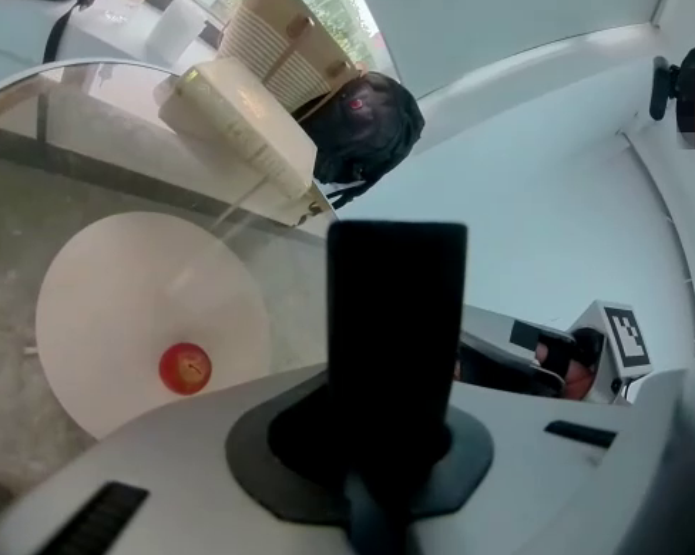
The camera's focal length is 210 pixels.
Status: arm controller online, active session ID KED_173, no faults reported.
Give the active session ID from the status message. KED_173
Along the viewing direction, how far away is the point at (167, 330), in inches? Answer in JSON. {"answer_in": 13.2}
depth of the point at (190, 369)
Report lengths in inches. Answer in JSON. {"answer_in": 10.8}
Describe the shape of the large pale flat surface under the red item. Round, like a disc
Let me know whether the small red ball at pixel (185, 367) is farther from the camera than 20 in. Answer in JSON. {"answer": false}
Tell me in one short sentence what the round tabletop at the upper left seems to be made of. It seems to be made of clear glass.
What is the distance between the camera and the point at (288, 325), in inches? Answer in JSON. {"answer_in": 36.5}
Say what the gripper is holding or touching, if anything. Nothing that can be seen
